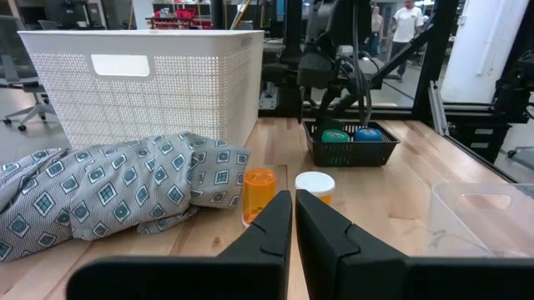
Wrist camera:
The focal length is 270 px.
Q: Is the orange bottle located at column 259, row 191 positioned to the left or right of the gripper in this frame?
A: left
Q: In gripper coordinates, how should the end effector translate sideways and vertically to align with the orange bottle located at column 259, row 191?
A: left by 0.9 inches, down by 3.7 inches
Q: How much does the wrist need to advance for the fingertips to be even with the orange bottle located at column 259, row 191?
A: approx. 7.2 inches
